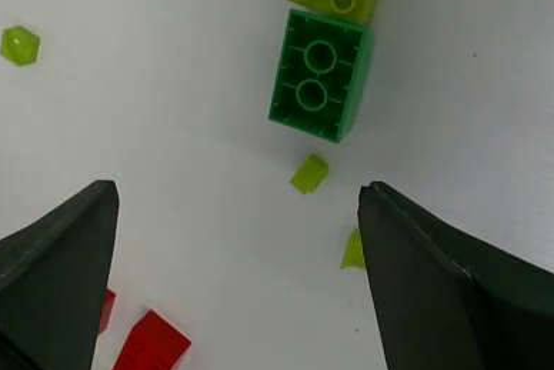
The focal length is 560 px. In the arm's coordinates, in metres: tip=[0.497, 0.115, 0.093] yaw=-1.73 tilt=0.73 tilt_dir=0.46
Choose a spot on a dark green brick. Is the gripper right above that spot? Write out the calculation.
Dark green brick: pixel (320, 75)
Where the gripper would land: (340, 109)
Error right in the picture ≈ -0.009 m
Error up in the picture ≈ 0.014 m
Picture right, in the arm's axes = (cos(yaw), sin(yaw)) = (cos(-1.73), sin(-1.73)) = (-0.159, -0.987)
Picture up, in the arm's axes = (-sin(yaw), cos(yaw)) = (0.987, -0.159)
Move = error right × picture right + error up × picture up = -0.009 × (-0.159, -0.987) + 0.014 × (0.987, -0.159) = (0.015, 0.007) m
Target = tip + move = (0.497, 0.115) + (0.015, 0.007) = (0.512, 0.122) m
Distance to move = √(0.015² + 0.007²) = 0.017 m
Lined up (within 0.02 m)? 0.017 < 0.02, so yes
